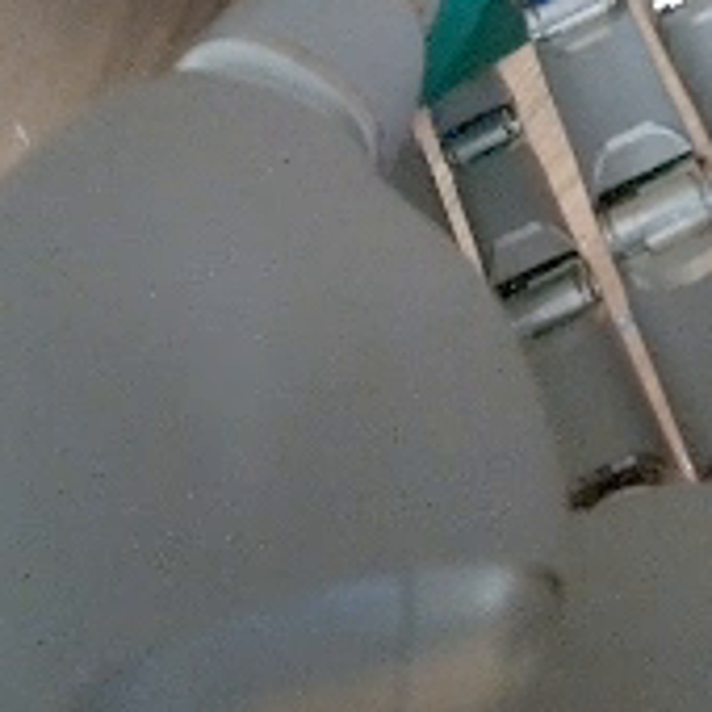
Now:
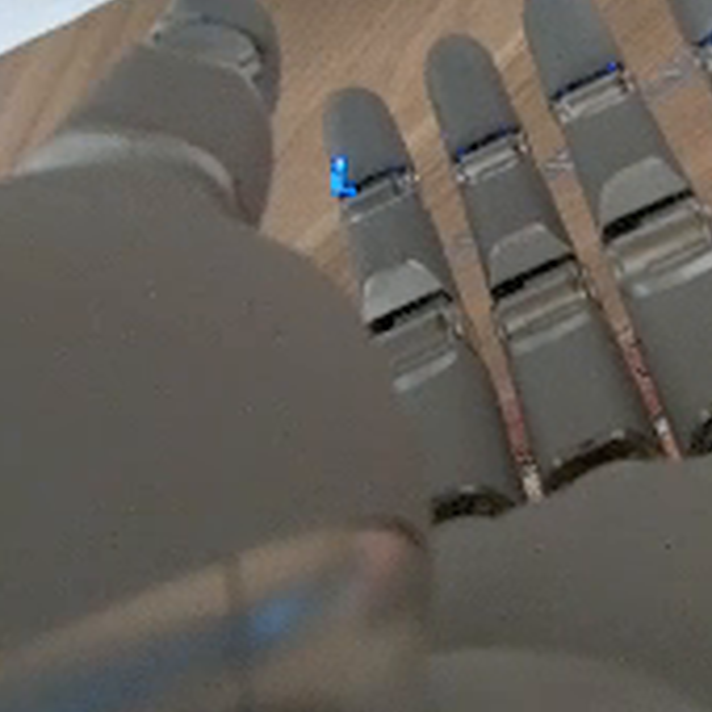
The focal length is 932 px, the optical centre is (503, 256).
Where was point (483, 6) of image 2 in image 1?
hidden
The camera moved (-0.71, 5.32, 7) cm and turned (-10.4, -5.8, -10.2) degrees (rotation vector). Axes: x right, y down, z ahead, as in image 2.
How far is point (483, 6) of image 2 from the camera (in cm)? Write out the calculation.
Match in image 1: hidden, so can't triangulate
Depth ≈ 26.8 cm
